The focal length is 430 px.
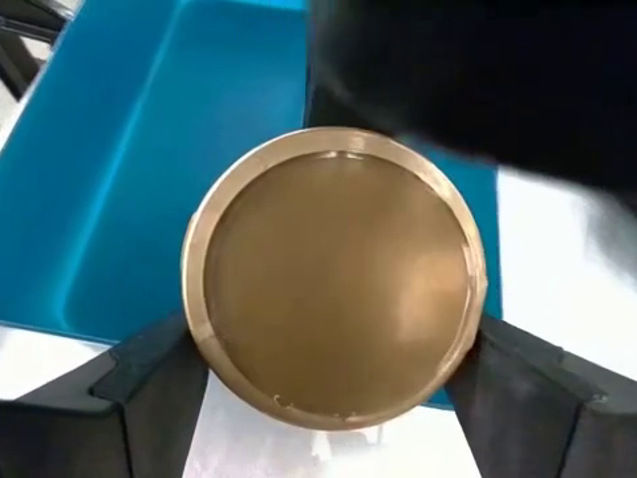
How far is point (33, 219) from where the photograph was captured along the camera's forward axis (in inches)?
7.00

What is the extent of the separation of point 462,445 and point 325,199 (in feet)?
0.496

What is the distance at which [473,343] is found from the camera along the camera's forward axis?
8.7 cm

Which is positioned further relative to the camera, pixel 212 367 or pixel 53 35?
pixel 53 35

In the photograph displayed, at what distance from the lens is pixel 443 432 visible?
0.617ft

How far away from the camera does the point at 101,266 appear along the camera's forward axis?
0.201 meters

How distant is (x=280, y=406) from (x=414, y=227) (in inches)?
1.80

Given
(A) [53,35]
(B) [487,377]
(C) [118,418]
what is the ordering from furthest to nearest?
(A) [53,35]
(B) [487,377]
(C) [118,418]

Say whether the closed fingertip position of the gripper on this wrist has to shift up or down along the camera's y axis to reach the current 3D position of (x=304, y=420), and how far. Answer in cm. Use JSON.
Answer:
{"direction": "down", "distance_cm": 1.8}

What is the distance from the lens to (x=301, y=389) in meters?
0.088

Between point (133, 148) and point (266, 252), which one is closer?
point (266, 252)

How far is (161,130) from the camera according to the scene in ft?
0.783

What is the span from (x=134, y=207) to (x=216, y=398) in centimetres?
10.5

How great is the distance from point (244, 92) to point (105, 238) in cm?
11.8

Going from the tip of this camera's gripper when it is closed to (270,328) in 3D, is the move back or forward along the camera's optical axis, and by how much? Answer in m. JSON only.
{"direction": "back", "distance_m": 0.023}

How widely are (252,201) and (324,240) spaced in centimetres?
1.6

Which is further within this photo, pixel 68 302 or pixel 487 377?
pixel 68 302

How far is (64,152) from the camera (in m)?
0.194

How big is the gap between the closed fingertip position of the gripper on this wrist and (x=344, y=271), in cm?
2.6

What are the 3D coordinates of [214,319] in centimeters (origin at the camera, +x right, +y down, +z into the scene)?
(-2.1, 1.6, 8.5)

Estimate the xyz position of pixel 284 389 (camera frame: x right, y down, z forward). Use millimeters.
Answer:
(-7, 31, 88)

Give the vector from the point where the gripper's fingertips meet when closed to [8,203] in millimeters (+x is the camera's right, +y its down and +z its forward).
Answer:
(-126, -34, 53)

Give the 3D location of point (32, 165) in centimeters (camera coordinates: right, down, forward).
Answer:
(-12.3, -3.2, 17.5)

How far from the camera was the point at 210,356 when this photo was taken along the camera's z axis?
0.278ft

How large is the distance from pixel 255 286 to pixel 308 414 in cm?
2.9

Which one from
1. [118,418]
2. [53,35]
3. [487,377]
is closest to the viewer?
[118,418]

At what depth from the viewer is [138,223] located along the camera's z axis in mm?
212
